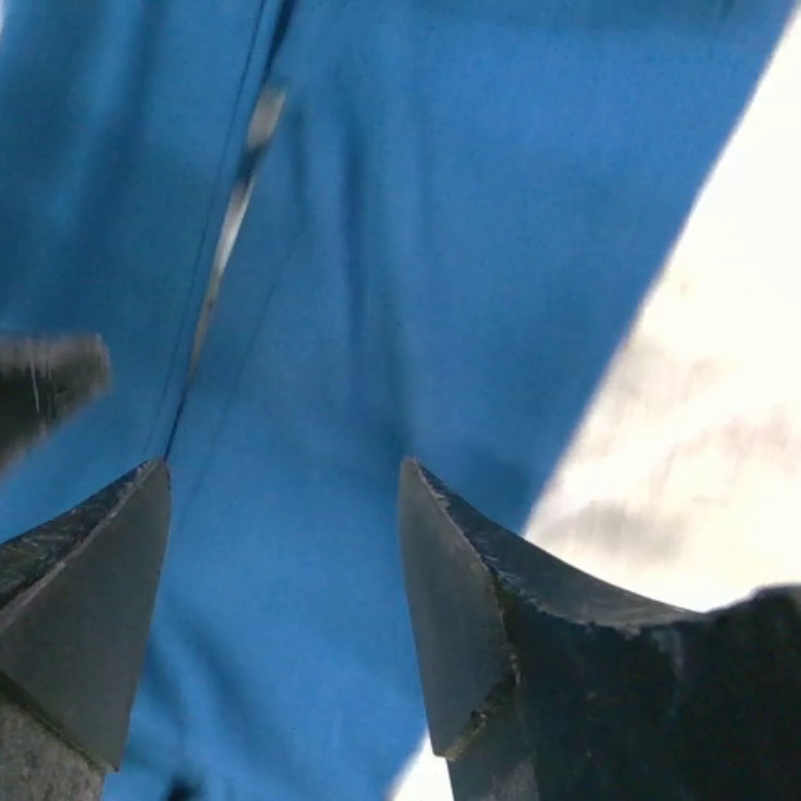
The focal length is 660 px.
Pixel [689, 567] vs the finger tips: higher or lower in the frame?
lower
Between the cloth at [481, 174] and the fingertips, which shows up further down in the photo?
the fingertips
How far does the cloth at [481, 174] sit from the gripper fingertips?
3.7 inches
